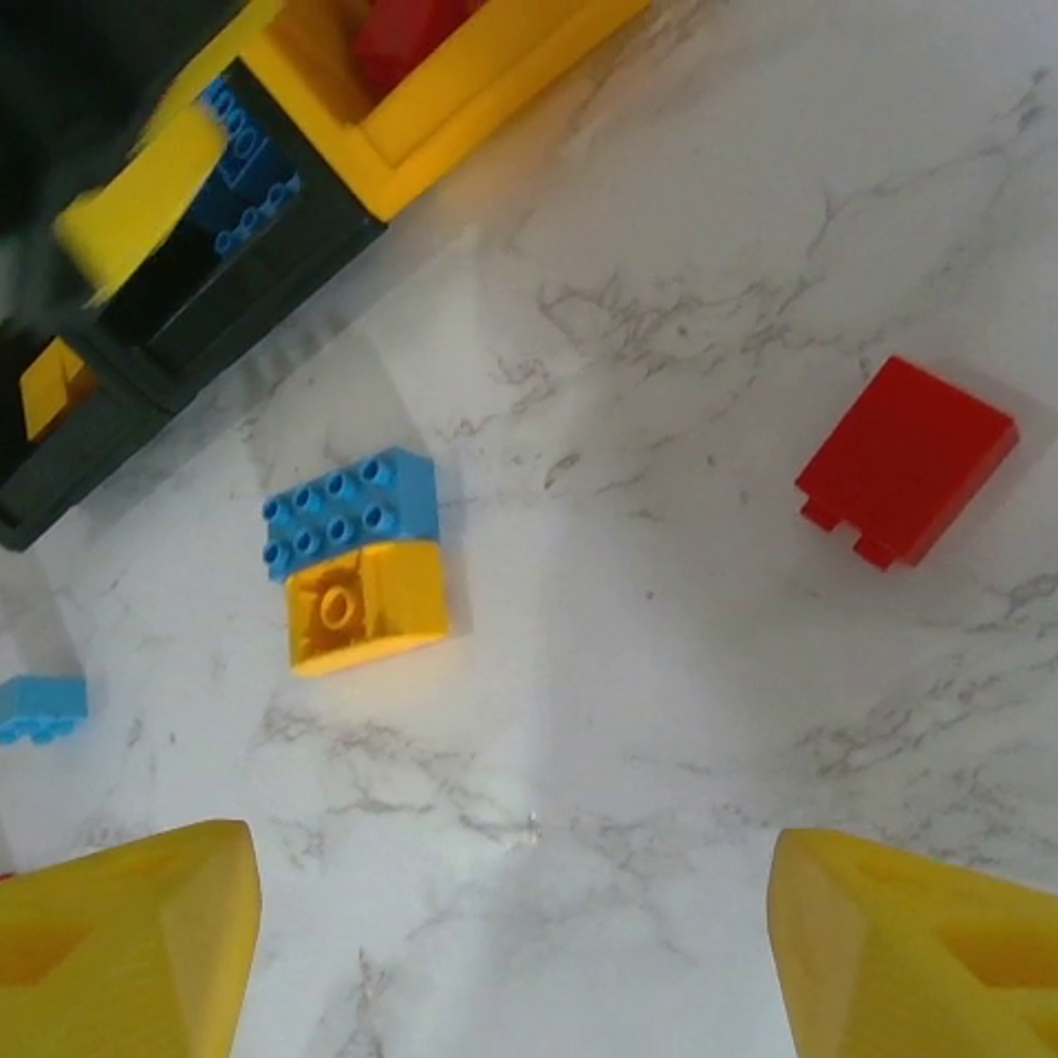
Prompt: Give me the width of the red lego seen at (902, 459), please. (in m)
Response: About 0.033 m, judging by the image.

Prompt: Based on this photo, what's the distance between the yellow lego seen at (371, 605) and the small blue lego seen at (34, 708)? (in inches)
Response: ~7.7 in

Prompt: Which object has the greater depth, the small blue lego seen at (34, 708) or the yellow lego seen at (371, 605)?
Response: I think the small blue lego.

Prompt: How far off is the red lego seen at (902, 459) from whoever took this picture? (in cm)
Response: The camera is 19.7 cm from the red lego seen at (902, 459).

